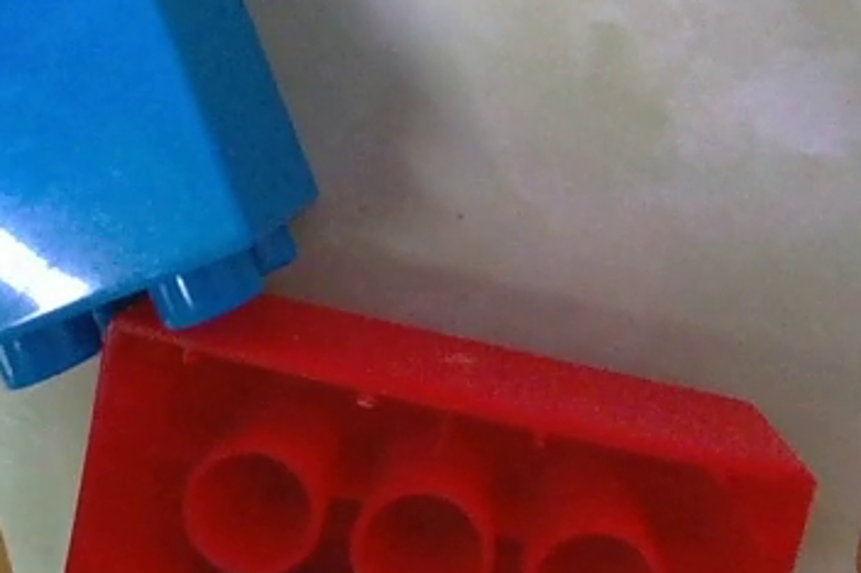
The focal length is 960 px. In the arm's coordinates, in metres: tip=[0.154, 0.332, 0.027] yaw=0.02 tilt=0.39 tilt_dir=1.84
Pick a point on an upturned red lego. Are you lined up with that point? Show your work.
Upturned red lego: pixel (443, 517)
Spot straight below the gripper: (431, 534)
Offset right in the image ~ 0.001 m
Offset up in the image ~ 0.002 m
Image right, in the arm's axes = (cos(yaw), sin(yaw)) = (cos(0.02), sin(0.02)) = (1.000, 0.020)
Image up, in the arm's axes = (-sin(yaw), cos(yaw)) = (-0.020, 1.000)
Move = offset right * image right + offset up * image up = 0.001 * (1.000, 0.020) + 0.002 * (-0.020, 1.000) = (0.001, 0.002) m
New position = tip + move = (0.154, 0.332) + (0.001, 0.002) = (0.155, 0.334) m
Length of the move = sqrt(0.001**2 + 0.002**2) = 0.002 m
Lined up (within 0.02 m)? 0.002 < 0.02, so yes
